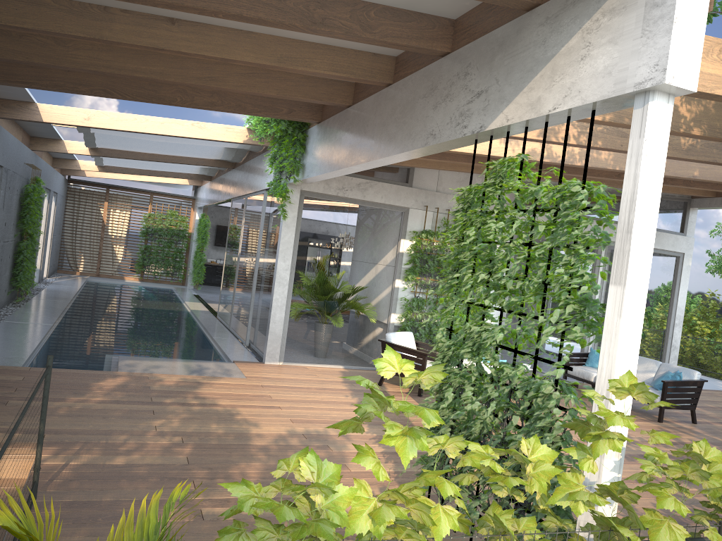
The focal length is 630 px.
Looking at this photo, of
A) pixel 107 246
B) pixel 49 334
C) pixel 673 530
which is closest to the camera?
pixel 673 530

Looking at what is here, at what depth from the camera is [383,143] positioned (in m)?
5.85

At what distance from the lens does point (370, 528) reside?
1804mm

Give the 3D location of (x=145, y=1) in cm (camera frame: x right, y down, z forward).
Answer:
(-141, -176, 409)

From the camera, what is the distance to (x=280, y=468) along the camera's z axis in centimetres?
183

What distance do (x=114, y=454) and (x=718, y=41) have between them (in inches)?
211

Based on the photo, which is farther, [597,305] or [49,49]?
[49,49]

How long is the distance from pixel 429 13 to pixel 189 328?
9.24 meters

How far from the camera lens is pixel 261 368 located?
29.5ft

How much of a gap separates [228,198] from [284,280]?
5852 mm

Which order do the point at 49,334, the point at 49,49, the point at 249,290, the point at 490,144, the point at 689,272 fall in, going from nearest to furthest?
the point at 490,144 < the point at 49,49 < the point at 49,334 < the point at 249,290 < the point at 689,272

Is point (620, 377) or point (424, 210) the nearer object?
point (620, 377)

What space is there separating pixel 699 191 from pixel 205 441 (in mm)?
10123

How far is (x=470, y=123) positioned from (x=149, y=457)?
3.51 meters

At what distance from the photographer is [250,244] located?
11.5 meters

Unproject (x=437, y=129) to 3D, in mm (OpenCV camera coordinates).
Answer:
(591, -1087, 4832)

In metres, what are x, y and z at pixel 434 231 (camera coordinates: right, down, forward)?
(1.18, -0.62, 9.97)

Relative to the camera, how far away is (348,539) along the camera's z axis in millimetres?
3913

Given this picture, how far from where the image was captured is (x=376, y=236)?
389 inches

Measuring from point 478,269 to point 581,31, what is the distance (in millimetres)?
1593

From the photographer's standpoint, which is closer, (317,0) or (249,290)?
(317,0)

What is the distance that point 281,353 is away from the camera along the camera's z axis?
9429mm

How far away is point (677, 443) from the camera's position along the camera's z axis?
7.66 metres
